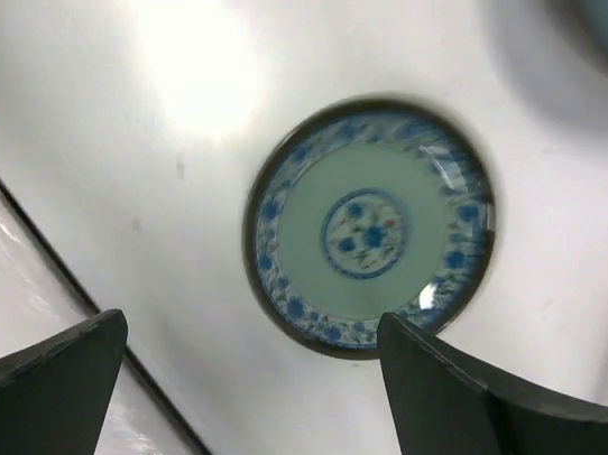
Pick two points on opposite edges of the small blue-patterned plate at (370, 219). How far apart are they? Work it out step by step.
Physical size: about 15.5 cm
Edges: (250, 278), (485, 173)
Apparent size = sqrt((485 - 250)^2 + (278 - 173)^2) = 257 px
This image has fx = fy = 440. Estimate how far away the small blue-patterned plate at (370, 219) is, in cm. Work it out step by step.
Distance from the camera = focal length * physical size / apparent size = 440 * 15.5 / 257 = 26.5 cm
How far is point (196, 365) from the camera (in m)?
0.271
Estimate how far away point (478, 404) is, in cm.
8.0
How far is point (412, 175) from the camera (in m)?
0.261
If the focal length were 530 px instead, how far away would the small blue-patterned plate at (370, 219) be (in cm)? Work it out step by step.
Distance from the camera = focal length * physical size / apparent size = 530 * 15.5 / 257 = 32.0 cm
